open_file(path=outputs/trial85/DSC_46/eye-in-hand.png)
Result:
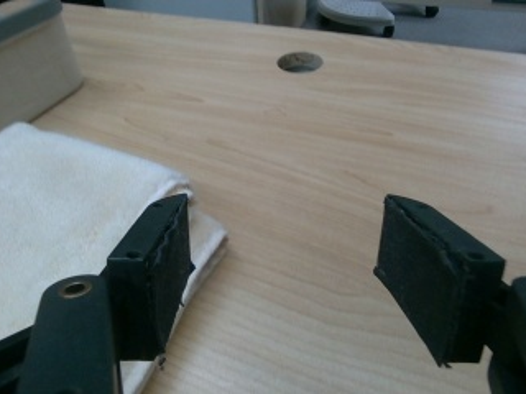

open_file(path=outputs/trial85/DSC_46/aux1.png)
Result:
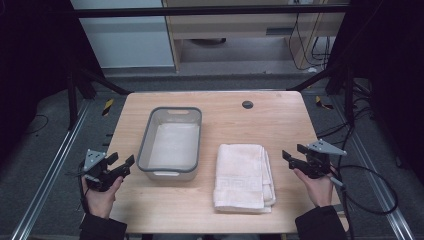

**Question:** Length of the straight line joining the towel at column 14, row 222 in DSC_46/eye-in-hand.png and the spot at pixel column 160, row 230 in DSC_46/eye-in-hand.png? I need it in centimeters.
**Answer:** 14.6 cm

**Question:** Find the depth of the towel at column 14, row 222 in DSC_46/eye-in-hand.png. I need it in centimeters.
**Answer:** 18.0 cm

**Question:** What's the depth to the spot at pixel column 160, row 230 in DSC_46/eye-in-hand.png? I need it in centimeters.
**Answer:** 7.9 cm

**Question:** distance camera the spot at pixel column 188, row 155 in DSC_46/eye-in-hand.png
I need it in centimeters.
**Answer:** 28.6 cm

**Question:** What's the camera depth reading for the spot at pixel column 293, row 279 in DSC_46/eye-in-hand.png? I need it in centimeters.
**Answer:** 20.4 cm

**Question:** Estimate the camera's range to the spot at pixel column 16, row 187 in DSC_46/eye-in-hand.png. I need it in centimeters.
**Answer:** 19.1 cm

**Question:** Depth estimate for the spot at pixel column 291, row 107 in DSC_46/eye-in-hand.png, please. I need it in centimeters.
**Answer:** 32.6 cm

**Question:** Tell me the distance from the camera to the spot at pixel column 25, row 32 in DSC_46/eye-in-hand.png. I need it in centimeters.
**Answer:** 29.5 cm

